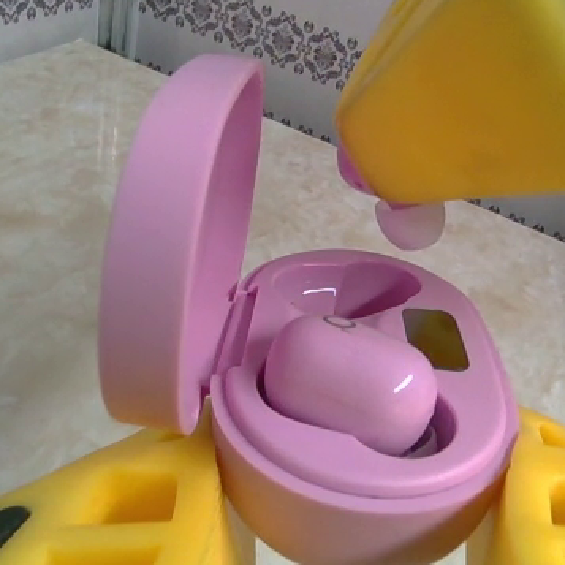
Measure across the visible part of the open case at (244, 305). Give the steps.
True size ≈ 5.9 cm
Opposite edges: (125, 171), (458, 544)
Size in pixels = √((458 - 125)² + (544 - 171)²) = 500 px
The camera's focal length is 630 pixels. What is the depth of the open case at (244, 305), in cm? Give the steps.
Depth = focal length × true size / size in pixels = 630 × 5.9 / 500 = 7.4 cm
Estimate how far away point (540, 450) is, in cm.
7.9
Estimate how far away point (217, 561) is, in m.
0.066
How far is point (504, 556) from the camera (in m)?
0.066
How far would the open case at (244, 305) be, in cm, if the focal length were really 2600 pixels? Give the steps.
Depth = focal length × true size / size in pixels = 2600 × 5.9 / 500 = 30.7 cm
